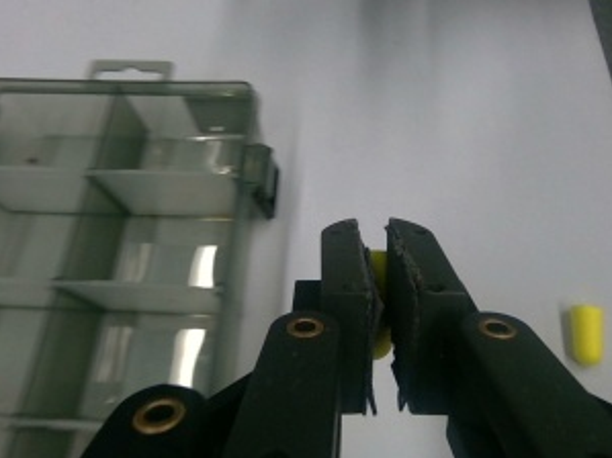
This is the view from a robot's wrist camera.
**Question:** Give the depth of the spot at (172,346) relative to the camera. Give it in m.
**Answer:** 0.202 m.

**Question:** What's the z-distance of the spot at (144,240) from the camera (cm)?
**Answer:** 22.4 cm.

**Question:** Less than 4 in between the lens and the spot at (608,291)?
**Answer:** No.

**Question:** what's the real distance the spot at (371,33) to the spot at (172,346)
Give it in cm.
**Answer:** 21.0 cm.

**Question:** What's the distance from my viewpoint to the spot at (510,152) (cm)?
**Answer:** 23.0 cm.

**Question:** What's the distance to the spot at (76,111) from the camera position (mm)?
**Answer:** 232 mm.

